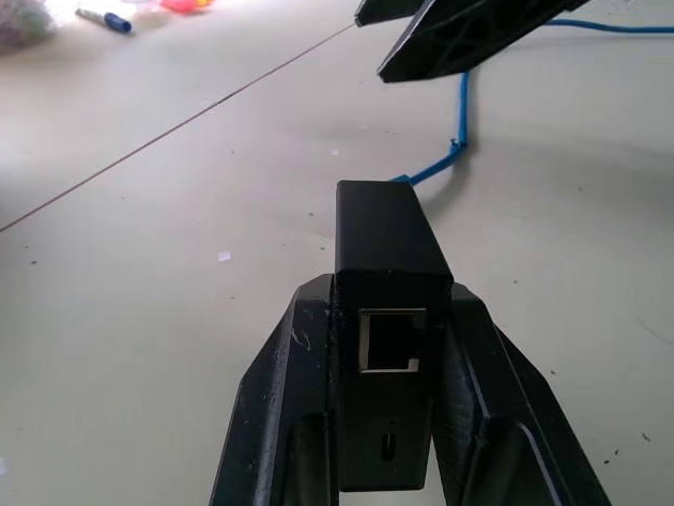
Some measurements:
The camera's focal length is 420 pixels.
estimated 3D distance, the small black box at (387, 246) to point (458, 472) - 4.0 centimetres
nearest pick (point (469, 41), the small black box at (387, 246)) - the small black box at (387, 246)
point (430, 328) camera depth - 7.5 centimetres
